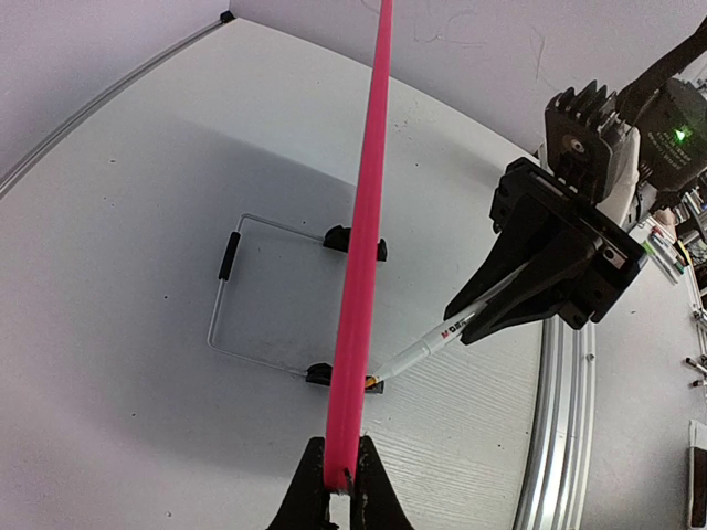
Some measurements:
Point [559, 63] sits fifty-six centimetres from the camera.
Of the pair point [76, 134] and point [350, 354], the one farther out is point [76, 134].
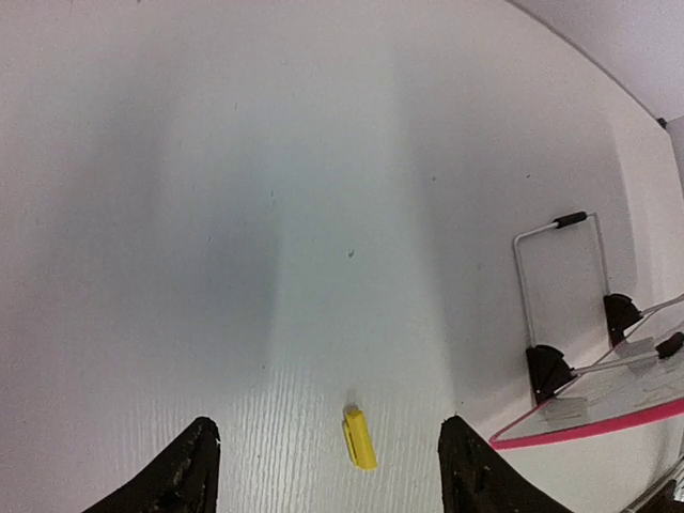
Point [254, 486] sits nineteen centimetres from the camera.
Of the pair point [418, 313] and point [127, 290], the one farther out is point [418, 313].
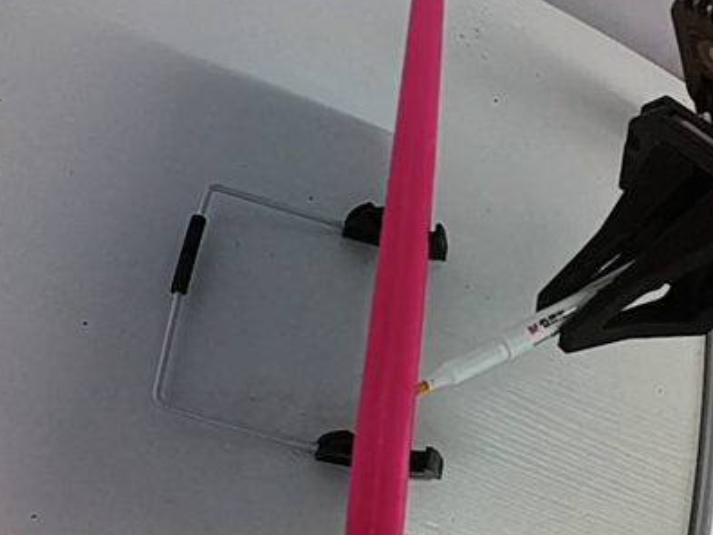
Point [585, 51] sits sixty-four centimetres from the camera.
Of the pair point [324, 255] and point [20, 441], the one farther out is point [324, 255].
